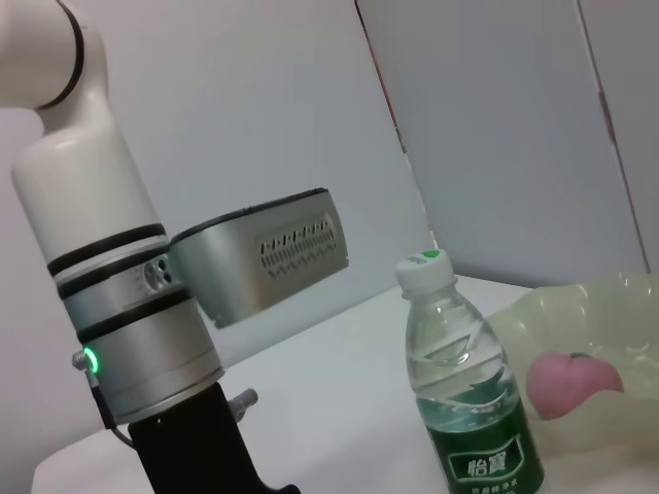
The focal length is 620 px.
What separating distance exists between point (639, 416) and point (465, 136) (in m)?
0.458

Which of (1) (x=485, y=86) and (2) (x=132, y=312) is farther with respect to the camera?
(1) (x=485, y=86)

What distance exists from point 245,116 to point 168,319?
58.6 centimetres

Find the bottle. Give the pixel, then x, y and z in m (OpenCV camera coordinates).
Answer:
[469, 402], at (0.074, 0.087, 0.352)

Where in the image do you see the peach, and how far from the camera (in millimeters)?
[574, 384], 439 millimeters

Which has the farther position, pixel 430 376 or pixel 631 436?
pixel 631 436

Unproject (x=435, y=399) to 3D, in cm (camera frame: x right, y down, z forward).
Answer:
(5.7, 8.7, 36.0)

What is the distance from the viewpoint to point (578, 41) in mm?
554

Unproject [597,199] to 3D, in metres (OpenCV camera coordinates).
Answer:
(0.253, -0.048, 0.609)

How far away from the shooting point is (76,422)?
0.813 meters

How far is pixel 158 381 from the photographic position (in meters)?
0.298

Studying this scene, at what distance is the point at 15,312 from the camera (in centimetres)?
77.6

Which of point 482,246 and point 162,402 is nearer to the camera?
point 162,402

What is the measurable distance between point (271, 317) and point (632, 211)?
502mm

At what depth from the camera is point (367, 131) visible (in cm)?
91.0

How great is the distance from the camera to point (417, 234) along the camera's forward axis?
95.5 centimetres

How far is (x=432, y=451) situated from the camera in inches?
19.53

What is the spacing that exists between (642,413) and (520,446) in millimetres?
80

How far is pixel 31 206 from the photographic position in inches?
12.08
